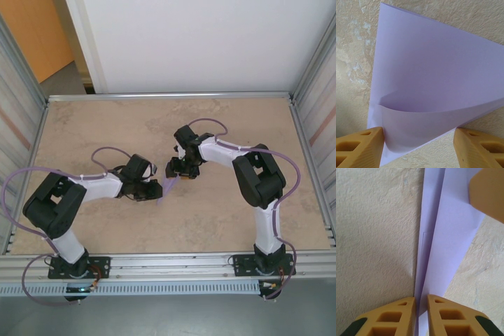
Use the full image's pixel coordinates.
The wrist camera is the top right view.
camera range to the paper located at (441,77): 7.9 cm
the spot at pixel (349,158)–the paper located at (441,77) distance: 5.9 cm
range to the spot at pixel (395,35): 8.1 cm
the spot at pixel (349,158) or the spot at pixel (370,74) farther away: The spot at pixel (370,74)
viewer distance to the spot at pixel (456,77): 7.6 cm
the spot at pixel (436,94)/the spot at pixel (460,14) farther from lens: The spot at pixel (436,94)
